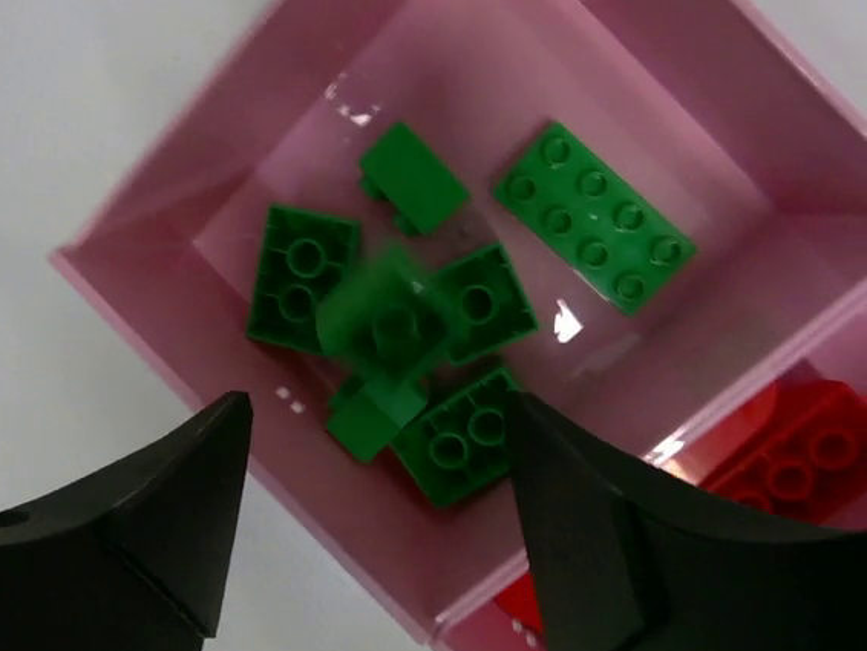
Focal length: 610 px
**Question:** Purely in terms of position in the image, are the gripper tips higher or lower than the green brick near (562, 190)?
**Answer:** The gripper tips are lower in the image.

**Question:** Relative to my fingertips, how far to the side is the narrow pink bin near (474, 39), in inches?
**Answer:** 1.3 inches to the right, more or less.

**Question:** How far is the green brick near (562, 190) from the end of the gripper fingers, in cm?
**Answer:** approx 10.0 centimetres

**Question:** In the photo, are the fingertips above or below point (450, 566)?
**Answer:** The fingertips appear above point (450, 566) in the photo.

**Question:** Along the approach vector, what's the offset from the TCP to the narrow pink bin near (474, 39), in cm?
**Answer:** About 12.3 centimetres.

